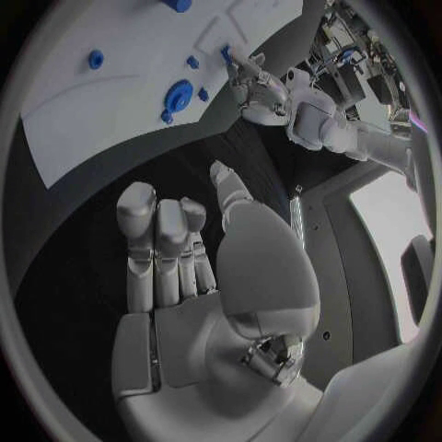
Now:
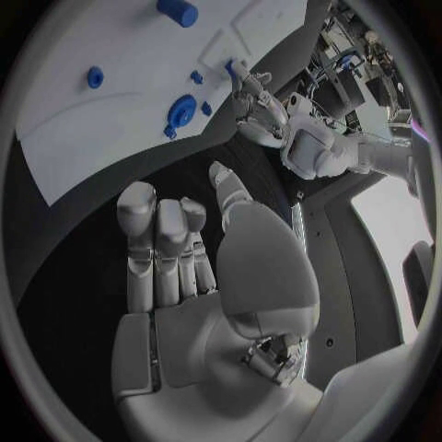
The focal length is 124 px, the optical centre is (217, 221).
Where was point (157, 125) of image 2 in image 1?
[154, 110]
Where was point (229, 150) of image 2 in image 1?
[228, 141]
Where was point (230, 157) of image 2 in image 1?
[229, 150]
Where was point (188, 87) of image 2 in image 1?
[184, 72]
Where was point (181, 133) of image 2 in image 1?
[178, 119]
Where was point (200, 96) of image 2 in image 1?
[196, 81]
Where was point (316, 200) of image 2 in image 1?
[315, 194]
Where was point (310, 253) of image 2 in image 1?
[309, 248]
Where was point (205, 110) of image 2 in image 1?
[202, 96]
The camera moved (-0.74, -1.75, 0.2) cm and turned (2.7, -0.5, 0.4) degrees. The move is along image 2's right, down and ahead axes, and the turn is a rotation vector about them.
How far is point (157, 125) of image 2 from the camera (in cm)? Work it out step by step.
Match in image 1: (154, 110)
Lens distortion: too large to triangulate
Depth ≈ 18.3 cm
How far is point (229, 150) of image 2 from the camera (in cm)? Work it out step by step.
Match in image 1: (228, 141)
Lens distortion: too large to triangulate
Depth ≈ 138.3 cm
